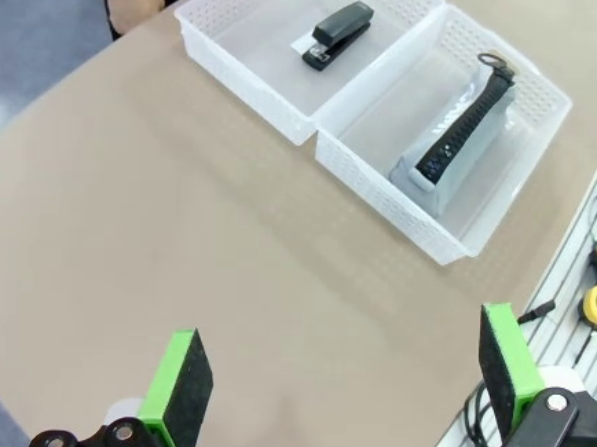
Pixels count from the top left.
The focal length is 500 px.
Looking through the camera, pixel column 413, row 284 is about 53.3 centimetres away.
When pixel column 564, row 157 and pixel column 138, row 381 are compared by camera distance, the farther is pixel column 564, row 157.
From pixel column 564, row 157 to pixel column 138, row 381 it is 61.2 centimetres.
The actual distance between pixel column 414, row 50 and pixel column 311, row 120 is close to 21.6 centimetres.
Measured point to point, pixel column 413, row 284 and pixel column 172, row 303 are 25.5 centimetres apart.
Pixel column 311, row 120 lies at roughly 50.2 centimetres from the camera.
